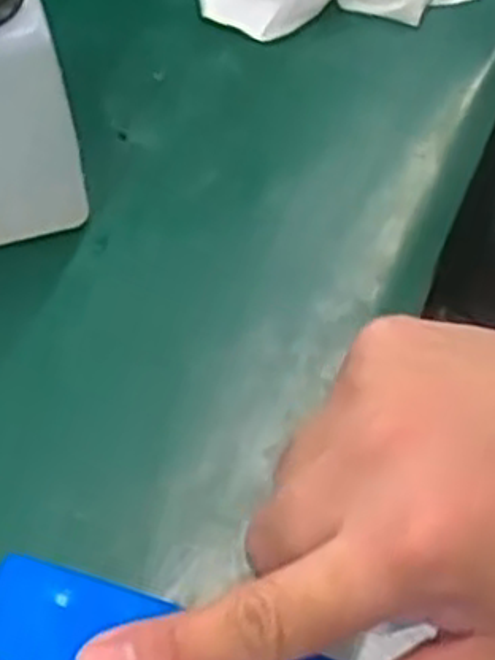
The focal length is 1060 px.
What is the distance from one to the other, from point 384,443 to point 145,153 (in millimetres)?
251

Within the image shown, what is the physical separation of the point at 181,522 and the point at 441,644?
138 millimetres

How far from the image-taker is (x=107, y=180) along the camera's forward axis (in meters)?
0.454

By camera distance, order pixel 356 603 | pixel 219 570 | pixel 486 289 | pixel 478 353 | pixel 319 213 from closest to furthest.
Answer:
1. pixel 356 603
2. pixel 478 353
3. pixel 219 570
4. pixel 319 213
5. pixel 486 289

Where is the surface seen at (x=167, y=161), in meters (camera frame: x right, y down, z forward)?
(-0.035, -0.074, 0.459)

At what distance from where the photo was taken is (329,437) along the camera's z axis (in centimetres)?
26.2

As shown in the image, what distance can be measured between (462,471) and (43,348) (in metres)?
0.214

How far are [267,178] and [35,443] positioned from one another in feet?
0.494

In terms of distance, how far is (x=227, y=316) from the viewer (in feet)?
1.379

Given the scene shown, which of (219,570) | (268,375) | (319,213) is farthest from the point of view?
(319,213)

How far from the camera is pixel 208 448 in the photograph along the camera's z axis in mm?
387

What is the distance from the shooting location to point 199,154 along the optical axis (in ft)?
1.509

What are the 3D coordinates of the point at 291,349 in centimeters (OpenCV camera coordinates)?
(1.7, 0.7, 40.9)

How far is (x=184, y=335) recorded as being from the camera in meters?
0.415

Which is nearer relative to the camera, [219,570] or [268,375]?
[219,570]

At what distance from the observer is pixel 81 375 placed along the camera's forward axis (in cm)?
40.4

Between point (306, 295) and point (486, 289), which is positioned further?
point (486, 289)

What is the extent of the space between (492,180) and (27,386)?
1.612 ft

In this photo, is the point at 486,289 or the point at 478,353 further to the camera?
the point at 486,289

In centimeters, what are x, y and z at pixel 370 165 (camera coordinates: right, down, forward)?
(5.4, -7.2, 45.7)

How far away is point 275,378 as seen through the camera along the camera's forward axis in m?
0.401

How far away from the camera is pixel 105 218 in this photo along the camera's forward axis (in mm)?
444

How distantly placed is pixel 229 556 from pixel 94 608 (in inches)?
3.63
